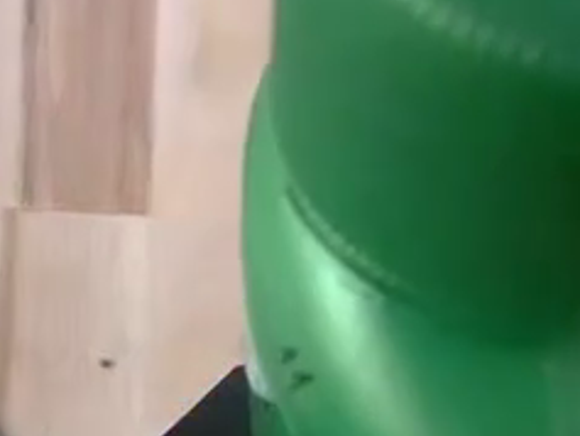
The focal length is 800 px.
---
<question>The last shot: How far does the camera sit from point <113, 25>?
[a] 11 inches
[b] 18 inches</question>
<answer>[a] 11 inches</answer>
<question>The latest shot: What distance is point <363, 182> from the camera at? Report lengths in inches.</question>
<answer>2 inches</answer>
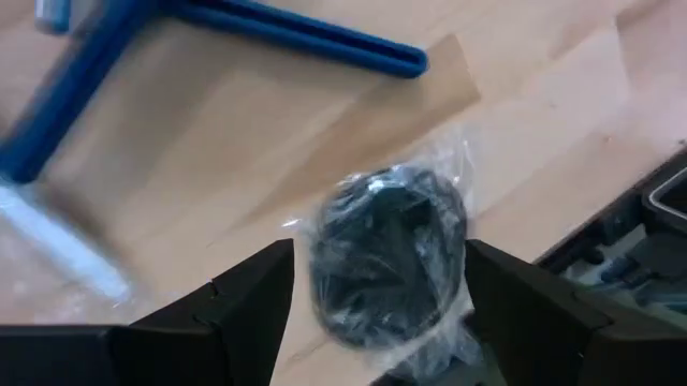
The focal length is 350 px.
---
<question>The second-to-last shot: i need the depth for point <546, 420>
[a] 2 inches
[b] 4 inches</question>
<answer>[a] 2 inches</answer>
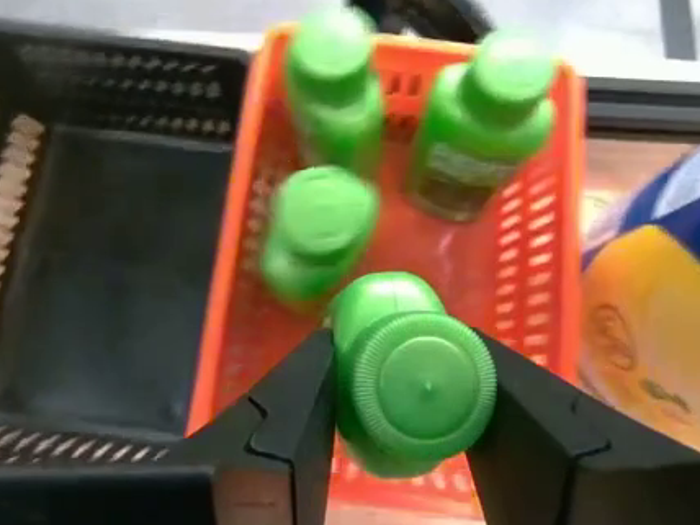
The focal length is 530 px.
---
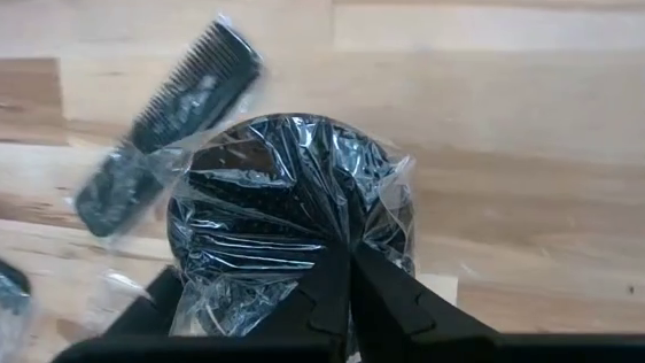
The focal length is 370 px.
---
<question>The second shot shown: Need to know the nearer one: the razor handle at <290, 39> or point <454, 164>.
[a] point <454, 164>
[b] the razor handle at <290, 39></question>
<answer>[b] the razor handle at <290, 39></answer>
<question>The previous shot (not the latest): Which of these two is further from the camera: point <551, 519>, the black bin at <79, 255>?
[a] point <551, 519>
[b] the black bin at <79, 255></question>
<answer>[b] the black bin at <79, 255></answer>
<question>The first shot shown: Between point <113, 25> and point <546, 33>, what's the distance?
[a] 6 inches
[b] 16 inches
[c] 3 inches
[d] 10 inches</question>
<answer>[d] 10 inches</answer>
